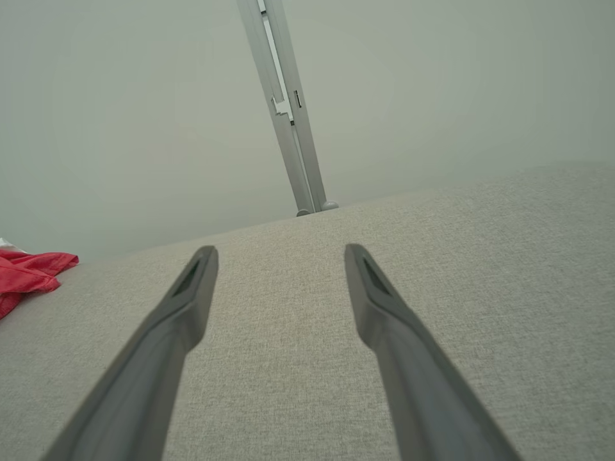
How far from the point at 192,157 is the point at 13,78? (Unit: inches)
17.3 inches.

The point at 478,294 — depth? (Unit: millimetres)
265 millimetres.

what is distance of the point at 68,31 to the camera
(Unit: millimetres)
575 millimetres.

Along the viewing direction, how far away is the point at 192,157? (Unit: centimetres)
70.7 centimetres.

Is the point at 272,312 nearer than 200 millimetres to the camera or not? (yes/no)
No.

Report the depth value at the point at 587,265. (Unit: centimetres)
26.9 centimetres.

